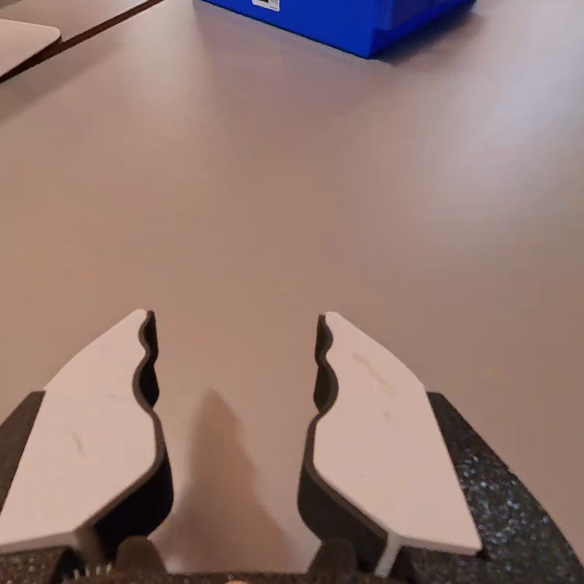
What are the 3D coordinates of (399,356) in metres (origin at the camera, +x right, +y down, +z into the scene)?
(0.051, 0.034, 0.196)

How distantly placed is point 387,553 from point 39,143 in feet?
1.226

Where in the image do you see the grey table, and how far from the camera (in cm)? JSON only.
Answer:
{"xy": [276, 187], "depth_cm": 27.9}

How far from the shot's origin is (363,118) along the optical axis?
0.337 m

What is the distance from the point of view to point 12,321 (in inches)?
7.72

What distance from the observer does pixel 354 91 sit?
0.362 metres

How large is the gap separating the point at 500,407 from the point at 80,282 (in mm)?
232

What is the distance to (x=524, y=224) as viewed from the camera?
26.1 centimetres

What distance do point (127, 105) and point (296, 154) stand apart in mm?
166

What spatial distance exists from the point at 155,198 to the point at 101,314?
4.00 inches

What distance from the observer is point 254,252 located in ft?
0.780

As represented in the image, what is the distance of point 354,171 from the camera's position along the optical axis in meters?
0.292

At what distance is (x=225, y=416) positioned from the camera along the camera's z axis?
16.9 cm

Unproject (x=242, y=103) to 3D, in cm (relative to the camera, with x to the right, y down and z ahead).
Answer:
(-4.7, -15.8, 35.0)

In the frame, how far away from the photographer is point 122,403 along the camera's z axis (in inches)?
3.08
